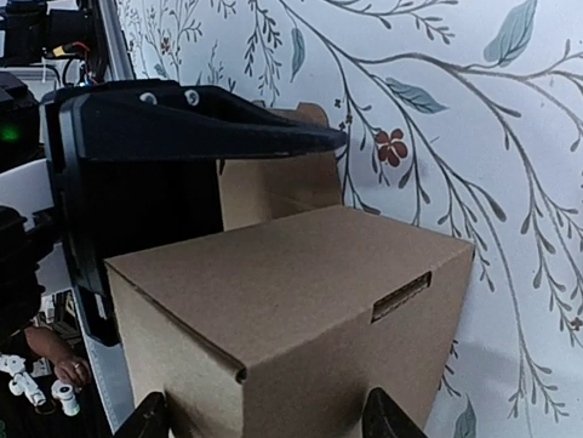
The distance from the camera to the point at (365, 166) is 0.167 meters.
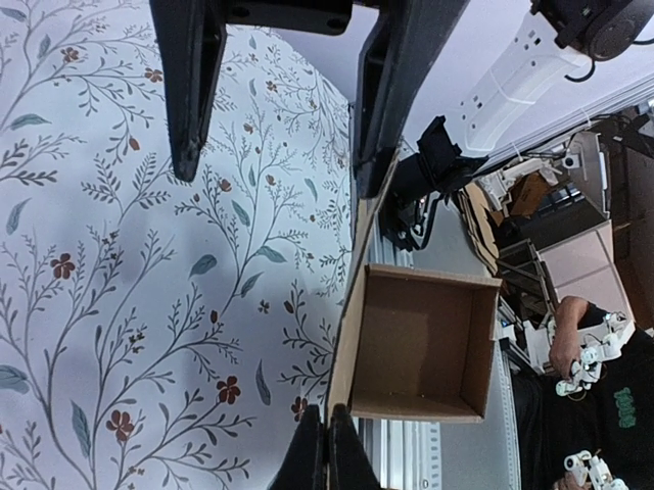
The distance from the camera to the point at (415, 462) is 0.305 meters.
